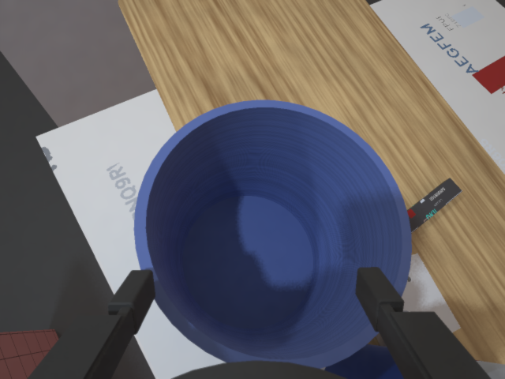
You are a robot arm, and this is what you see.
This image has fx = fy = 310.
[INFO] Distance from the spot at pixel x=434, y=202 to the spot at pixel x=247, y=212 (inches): 7
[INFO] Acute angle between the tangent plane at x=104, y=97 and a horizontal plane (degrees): 90
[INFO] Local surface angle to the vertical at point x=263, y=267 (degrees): 90
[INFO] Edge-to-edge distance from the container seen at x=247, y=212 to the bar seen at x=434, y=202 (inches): 3
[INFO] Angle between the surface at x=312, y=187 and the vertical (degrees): 5
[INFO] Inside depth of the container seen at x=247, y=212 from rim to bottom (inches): 4
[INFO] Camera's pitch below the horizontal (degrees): 66
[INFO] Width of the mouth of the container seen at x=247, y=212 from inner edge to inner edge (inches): 5
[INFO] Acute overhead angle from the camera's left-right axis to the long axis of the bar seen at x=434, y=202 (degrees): 35
